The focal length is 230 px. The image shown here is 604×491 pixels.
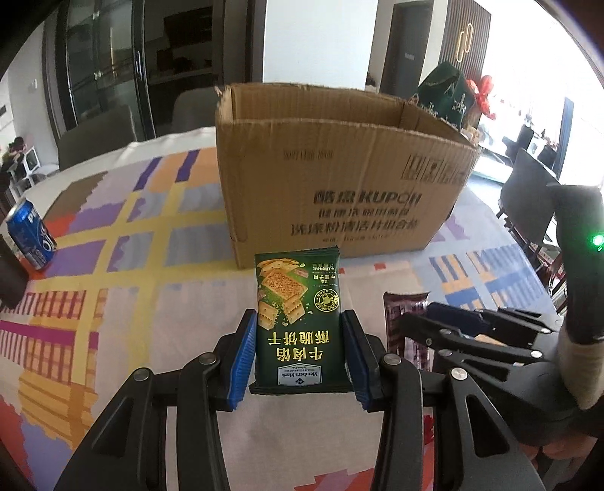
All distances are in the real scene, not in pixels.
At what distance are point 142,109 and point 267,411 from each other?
164.8cm

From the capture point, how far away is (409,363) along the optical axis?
0.244 ft

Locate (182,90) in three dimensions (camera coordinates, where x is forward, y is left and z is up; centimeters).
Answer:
(222.9, 157.4, 223.6)

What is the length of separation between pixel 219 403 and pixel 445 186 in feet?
0.771

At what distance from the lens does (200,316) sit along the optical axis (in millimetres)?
195

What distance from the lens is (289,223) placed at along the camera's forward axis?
19.0cm

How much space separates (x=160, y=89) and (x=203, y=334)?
3522 millimetres

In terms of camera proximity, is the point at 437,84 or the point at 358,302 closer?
the point at 358,302

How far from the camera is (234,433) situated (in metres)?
0.132

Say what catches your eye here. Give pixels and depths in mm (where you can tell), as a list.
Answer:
- blue soda can (31, 241)
- open cardboard box (340, 177): 161 mm
- patterned tablecloth (124, 264): 222 mm
- purple packet (399, 313): 170 mm
- dark green cracker packet (298, 321): 117 mm

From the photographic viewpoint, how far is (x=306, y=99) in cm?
22.8

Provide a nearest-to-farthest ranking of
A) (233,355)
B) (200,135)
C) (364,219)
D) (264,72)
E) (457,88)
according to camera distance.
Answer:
(233,355) < (364,219) < (457,88) < (200,135) < (264,72)

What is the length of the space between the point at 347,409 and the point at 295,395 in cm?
4.3

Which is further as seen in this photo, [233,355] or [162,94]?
[162,94]

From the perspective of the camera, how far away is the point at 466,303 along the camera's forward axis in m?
0.222

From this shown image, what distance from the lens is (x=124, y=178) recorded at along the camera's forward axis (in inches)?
13.81

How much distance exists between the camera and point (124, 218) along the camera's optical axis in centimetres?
27.4

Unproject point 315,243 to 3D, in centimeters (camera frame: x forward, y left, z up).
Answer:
(21.7, -1.6, 1.3)
